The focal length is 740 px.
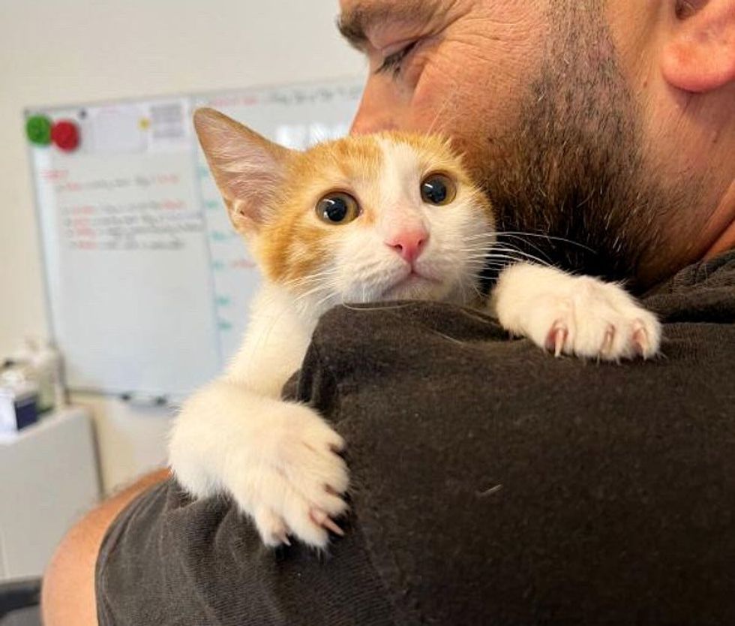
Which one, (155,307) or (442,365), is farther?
(155,307)

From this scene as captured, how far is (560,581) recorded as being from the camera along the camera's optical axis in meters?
0.51

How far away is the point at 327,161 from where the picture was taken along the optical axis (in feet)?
3.11

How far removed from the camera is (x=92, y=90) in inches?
98.0

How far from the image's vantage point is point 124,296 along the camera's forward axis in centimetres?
257

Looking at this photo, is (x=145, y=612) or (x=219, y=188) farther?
(x=219, y=188)

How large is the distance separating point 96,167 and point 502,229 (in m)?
1.88

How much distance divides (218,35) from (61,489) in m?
1.60

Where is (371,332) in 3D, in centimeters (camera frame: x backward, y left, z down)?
(-61, 0, 2)

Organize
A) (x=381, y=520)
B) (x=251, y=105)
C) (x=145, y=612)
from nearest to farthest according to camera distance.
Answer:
1. (x=381, y=520)
2. (x=145, y=612)
3. (x=251, y=105)

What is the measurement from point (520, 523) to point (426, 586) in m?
0.08

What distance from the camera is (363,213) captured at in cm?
87

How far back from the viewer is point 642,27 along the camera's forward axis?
3.16 feet

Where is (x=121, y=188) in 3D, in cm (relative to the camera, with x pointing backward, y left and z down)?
(-249, 83, -42)

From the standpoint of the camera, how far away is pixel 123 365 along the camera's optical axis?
2625 mm

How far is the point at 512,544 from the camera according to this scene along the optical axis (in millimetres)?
519

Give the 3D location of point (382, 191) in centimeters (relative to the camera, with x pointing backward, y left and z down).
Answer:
(-88, -2, -15)

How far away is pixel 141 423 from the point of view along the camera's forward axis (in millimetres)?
2631

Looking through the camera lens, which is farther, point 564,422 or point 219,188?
point 219,188

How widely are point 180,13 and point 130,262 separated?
83 centimetres

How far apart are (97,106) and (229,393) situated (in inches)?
79.5

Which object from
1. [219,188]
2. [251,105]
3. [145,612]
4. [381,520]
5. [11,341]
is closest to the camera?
[381,520]

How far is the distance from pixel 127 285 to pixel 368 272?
76.5 inches
